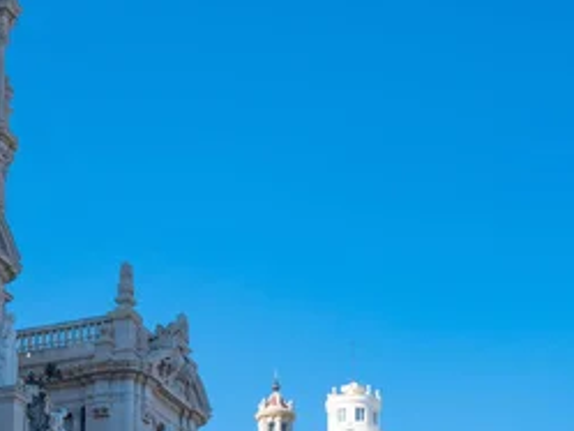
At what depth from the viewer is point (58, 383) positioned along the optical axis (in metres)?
61.5

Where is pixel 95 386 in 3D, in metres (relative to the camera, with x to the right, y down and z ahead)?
(-6.24, 5.56, 60.92)

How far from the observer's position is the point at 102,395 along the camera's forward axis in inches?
2390

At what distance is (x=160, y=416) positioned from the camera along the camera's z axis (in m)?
63.3

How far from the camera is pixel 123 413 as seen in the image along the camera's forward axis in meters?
60.3

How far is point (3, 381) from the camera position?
5019 centimetres

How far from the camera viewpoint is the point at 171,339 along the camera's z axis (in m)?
63.9

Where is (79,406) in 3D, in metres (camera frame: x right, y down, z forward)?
(-6.79, 6.26, 61.11)

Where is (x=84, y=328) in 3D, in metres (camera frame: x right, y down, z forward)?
(-6.72, 3.74, 61.89)

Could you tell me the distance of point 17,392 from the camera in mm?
49360

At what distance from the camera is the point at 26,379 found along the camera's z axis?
61405 millimetres

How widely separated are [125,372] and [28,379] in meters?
3.44

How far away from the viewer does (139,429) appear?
199 feet
